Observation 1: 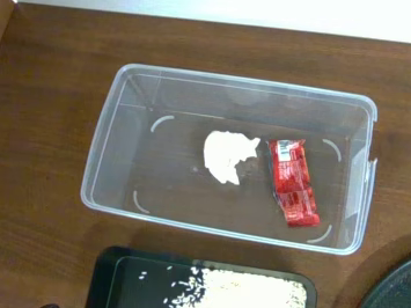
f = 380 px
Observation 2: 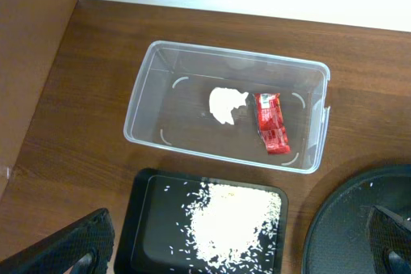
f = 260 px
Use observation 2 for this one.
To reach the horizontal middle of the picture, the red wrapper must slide left.
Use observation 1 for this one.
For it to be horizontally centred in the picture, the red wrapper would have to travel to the left.
